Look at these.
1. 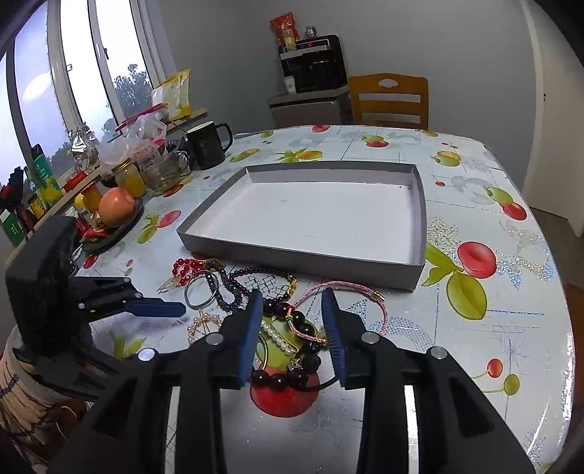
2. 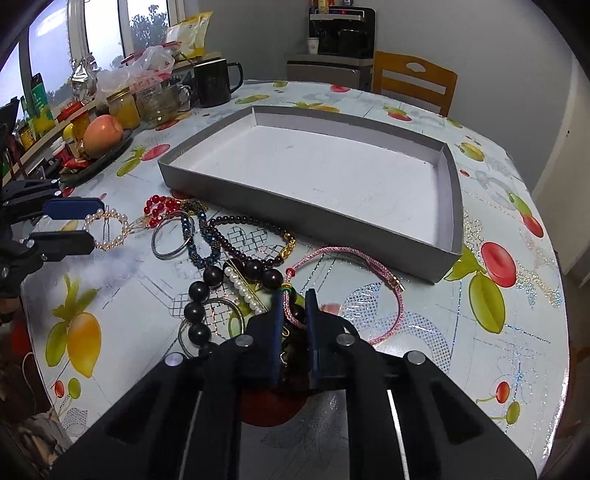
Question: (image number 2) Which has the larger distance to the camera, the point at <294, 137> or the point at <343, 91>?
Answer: The point at <343, 91>

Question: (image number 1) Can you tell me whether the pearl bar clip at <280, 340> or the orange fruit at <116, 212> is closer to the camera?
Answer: The pearl bar clip

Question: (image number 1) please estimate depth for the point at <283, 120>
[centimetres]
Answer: ~114.0 cm

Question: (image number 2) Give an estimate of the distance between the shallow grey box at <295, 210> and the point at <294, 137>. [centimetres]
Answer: ~18.1 cm

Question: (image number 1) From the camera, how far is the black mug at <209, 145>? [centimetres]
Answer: ~53.0 cm

